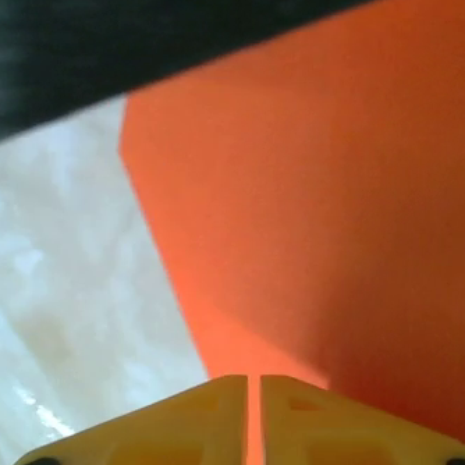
**Question:** So is the paper at <435, 202> left of the fingers, or right of them?
**Answer:** right

**Question:** How far forward along the tool axis does the paper at <435, 202> sit relative to the gripper's fingertips? Answer in centimeters.
**Answer:** ~0.7 cm

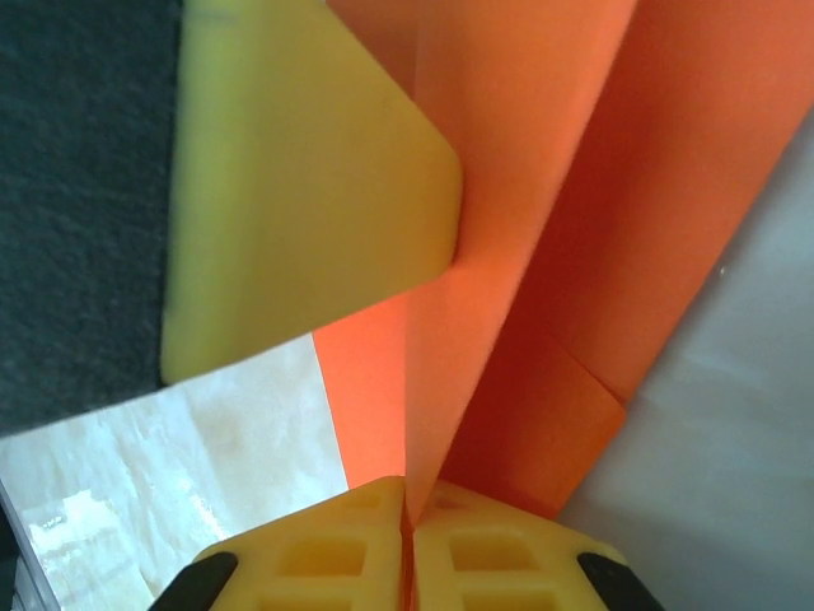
**Question:** So is the paper plane at <534, 217> left of the fingers, or right of them?
**Answer:** right

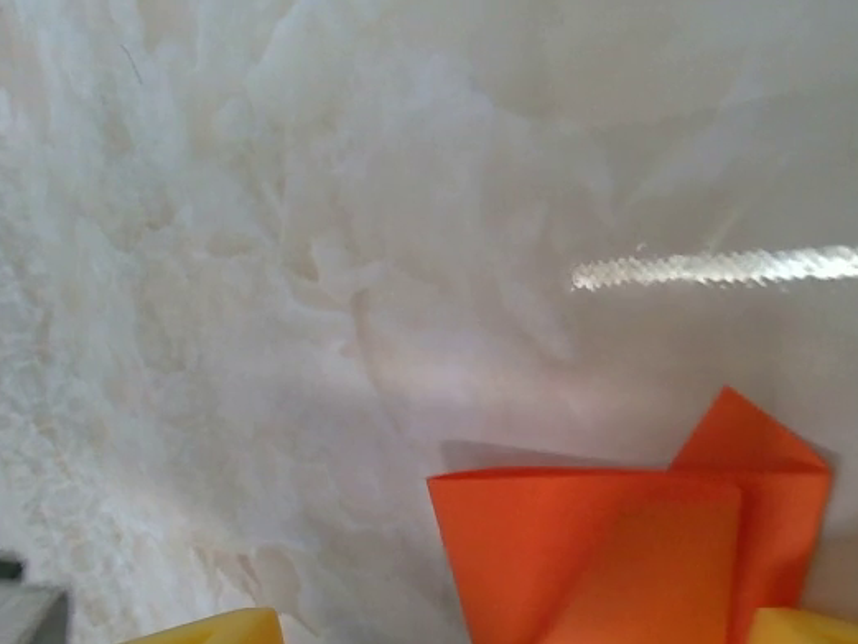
**Question:** So is the folded paper at <620, 585> left of the fingers, or right of them?
**Answer:** right

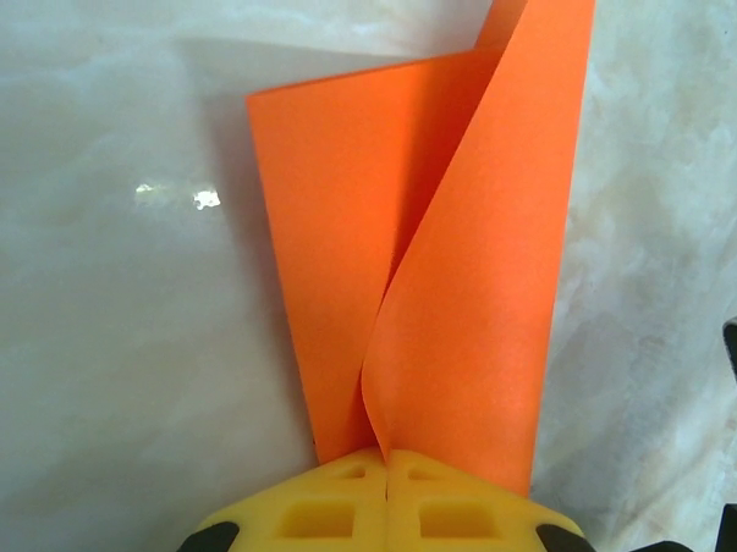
**Question:** So is the orange paper plane at <471, 307> left of the fingers, or right of them?
**Answer:** right

